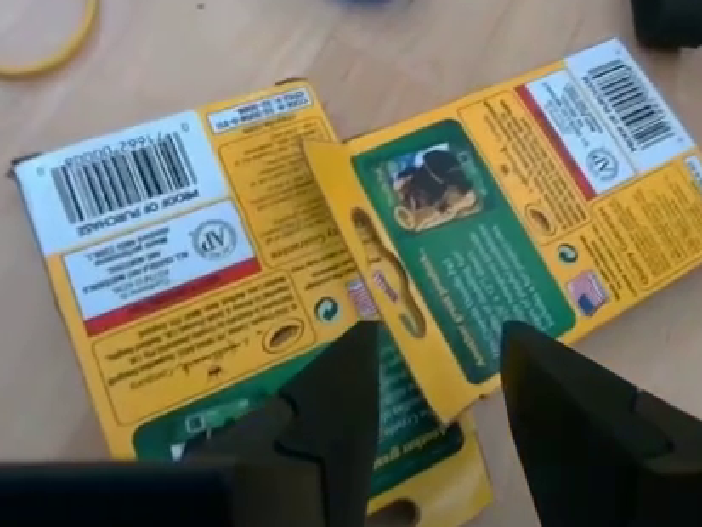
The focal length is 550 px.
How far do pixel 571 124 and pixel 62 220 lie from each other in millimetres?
132

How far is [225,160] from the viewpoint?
13.6 cm

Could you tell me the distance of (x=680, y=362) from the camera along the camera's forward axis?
14.6 centimetres

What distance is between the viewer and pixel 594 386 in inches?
2.96

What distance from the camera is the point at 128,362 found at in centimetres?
12.0

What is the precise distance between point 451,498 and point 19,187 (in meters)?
0.122

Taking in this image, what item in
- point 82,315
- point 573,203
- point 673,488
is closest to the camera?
point 673,488

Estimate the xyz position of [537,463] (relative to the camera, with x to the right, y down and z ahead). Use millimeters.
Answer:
(30, 32, 87)

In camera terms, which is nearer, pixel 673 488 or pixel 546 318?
pixel 673 488

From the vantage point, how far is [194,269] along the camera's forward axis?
5.02 inches

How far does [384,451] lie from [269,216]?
2.35 inches

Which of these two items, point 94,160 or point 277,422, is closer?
point 277,422

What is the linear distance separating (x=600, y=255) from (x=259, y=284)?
0.285ft

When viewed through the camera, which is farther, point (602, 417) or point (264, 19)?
point (264, 19)

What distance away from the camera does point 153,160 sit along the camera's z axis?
13.5 cm

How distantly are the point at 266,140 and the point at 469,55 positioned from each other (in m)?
0.072

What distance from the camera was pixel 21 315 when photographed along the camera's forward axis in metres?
0.129

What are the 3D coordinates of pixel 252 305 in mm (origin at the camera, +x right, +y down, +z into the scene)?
(-22, 9, 126)

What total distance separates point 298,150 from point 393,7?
2.51 inches

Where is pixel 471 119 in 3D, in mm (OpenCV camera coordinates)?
(33, -39, 147)

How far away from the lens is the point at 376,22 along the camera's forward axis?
16.5 centimetres

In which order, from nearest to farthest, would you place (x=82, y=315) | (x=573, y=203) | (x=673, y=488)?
1. (x=673, y=488)
2. (x=82, y=315)
3. (x=573, y=203)

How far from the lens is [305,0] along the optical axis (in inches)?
6.47
